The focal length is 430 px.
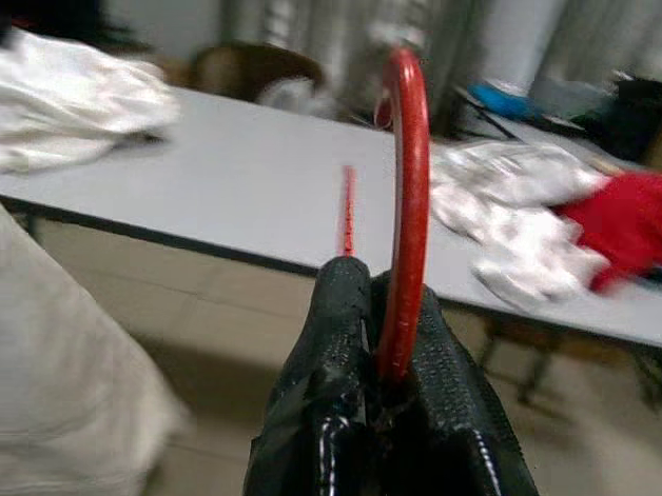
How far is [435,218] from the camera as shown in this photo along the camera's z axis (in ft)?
1.915

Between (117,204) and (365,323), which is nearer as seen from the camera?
(365,323)

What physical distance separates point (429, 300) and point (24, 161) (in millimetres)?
540

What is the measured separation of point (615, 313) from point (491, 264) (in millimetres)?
136

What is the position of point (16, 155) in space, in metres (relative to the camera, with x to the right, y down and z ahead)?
(-0.347, -0.102, 0.464)

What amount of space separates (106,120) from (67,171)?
8.8 cm

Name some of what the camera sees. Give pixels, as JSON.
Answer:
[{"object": "red wire hanger", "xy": [407, 197]}]

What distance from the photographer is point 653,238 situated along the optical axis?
1.669 ft

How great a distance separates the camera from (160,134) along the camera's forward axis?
66.3 centimetres

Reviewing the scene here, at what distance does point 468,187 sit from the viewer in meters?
0.646

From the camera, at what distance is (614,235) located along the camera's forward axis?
0.515m

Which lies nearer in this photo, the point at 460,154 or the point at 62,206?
the point at 62,206

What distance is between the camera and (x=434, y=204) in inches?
23.95

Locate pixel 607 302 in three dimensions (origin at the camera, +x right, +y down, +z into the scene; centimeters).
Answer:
(30.5, 6.0, 46.4)

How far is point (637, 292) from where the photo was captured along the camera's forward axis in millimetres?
501

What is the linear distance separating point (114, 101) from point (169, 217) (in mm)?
208

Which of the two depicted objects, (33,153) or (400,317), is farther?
(33,153)

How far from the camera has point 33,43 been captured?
0.540 metres
